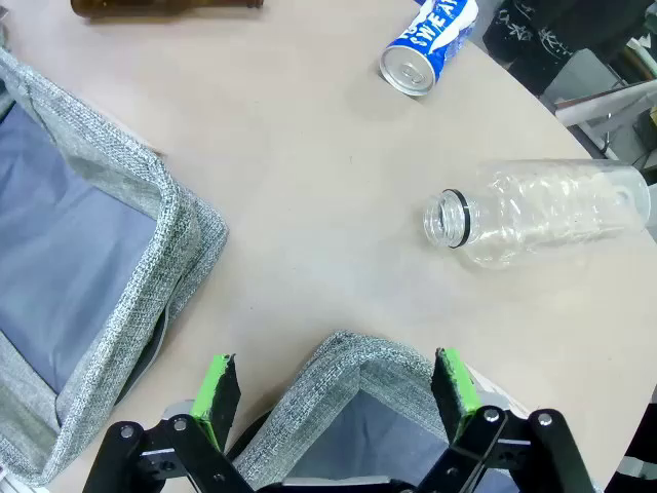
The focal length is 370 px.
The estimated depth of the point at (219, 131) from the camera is 27 cm.
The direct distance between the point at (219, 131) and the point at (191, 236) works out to 12 cm.
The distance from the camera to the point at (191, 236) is 19 cm.
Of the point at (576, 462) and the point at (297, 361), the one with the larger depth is the point at (297, 361).
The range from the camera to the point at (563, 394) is 29 cm.
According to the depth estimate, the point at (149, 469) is 8 cm from the camera.
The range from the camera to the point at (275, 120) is 28 cm.
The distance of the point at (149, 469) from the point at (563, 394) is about 35 cm.
